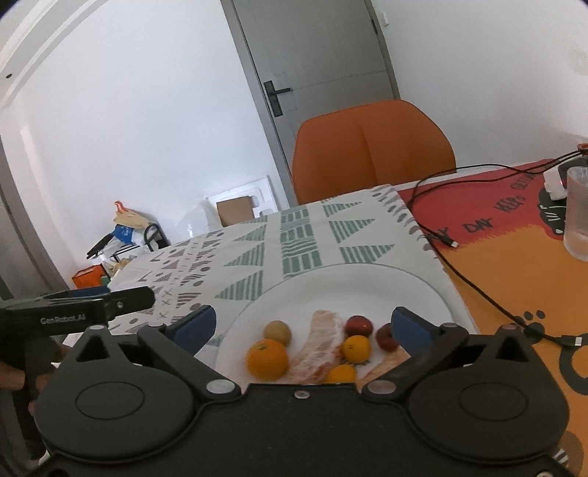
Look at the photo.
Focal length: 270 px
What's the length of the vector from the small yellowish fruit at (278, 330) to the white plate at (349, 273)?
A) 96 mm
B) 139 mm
A) 96 mm
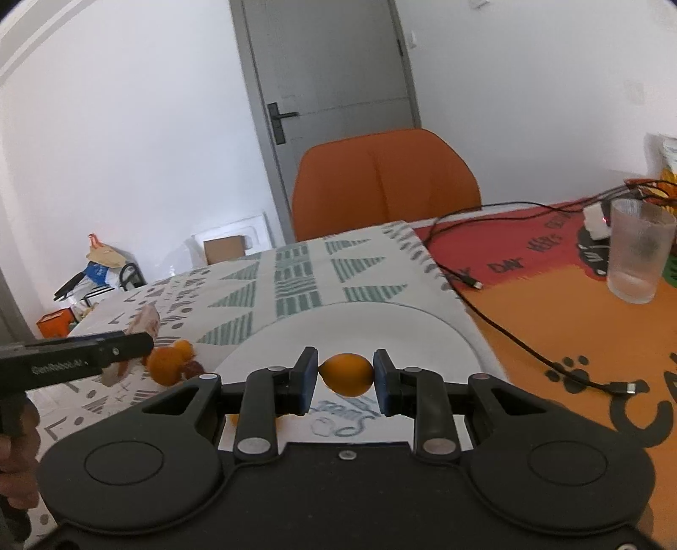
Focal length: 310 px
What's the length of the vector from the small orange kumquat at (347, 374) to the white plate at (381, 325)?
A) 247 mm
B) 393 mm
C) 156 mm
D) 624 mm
C) 156 mm
